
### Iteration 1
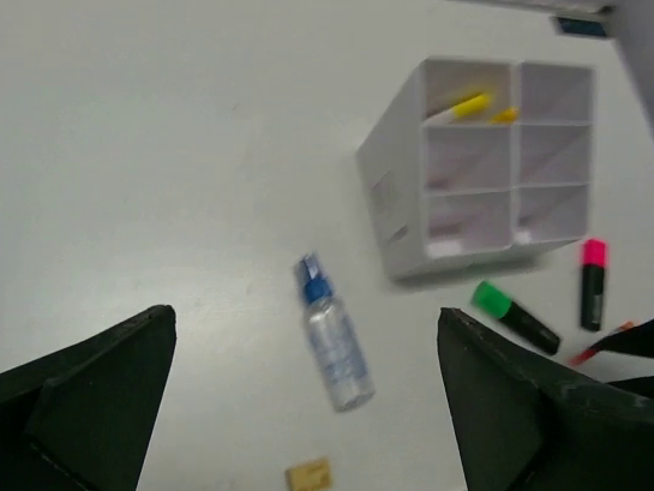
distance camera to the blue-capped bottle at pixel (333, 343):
389 mm
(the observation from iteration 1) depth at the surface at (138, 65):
438 mm

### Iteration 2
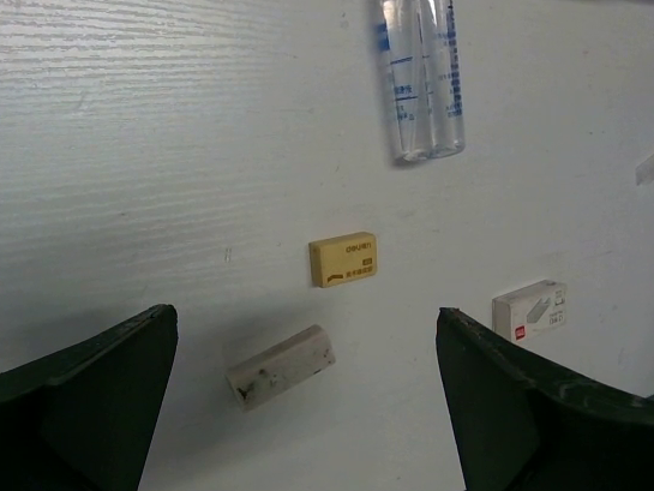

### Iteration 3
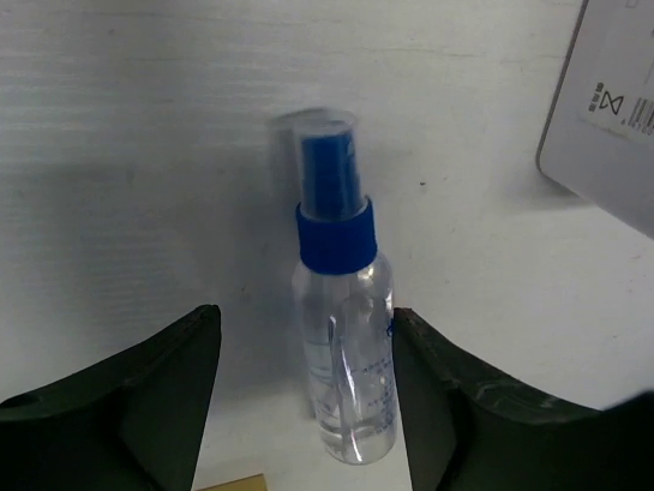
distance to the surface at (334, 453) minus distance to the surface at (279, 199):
37 mm
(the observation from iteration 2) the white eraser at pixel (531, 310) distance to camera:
308 mm
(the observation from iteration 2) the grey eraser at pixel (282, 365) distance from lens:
230 mm
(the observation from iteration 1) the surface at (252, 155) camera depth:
447 mm
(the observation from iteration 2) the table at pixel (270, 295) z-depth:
232 mm
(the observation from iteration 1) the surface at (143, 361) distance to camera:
123 mm
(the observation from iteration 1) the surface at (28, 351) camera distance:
333 mm
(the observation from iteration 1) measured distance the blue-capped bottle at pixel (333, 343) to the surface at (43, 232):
245 mm
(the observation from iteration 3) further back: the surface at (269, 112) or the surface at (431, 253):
the surface at (431, 253)
